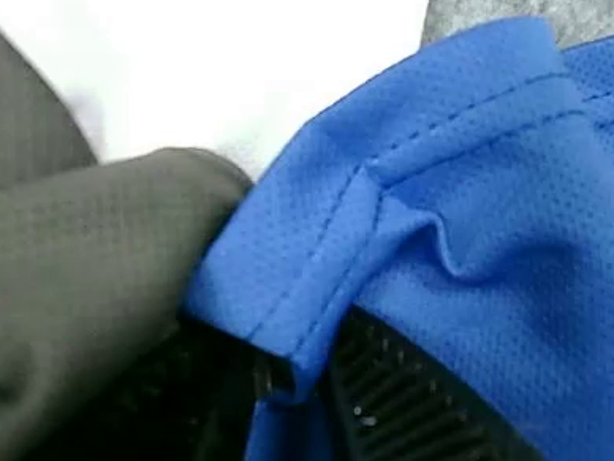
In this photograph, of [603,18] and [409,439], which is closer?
[409,439]

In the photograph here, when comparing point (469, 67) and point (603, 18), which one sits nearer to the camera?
point (469, 67)

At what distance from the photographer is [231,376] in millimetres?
108

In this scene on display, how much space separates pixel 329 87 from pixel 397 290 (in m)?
0.040

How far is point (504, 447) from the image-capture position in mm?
90

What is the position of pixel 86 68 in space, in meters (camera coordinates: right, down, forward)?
(-0.038, -0.028, 0.125)

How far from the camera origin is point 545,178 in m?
0.117

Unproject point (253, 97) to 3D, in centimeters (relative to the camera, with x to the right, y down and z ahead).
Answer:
(-1.0, -2.4, 12.9)

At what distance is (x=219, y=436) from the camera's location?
9.7 cm

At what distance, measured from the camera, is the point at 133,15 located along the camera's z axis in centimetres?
12.8

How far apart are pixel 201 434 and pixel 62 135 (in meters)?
0.056

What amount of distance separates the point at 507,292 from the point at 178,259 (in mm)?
57

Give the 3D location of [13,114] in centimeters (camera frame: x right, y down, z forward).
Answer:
(-4.7, -1.9, 11.6)

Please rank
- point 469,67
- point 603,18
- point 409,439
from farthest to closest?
point 603,18, point 469,67, point 409,439

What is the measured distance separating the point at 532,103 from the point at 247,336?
0.059 m

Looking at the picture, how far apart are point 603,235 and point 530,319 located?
0.062 feet

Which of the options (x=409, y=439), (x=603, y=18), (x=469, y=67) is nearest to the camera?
(x=409, y=439)

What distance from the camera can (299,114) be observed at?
0.131 meters

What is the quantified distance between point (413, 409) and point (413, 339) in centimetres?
2.8

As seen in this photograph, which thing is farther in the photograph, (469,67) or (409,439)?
(469,67)

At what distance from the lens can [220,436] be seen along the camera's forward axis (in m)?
0.098

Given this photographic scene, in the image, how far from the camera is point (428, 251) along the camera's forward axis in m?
0.126

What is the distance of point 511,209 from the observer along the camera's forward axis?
120 millimetres
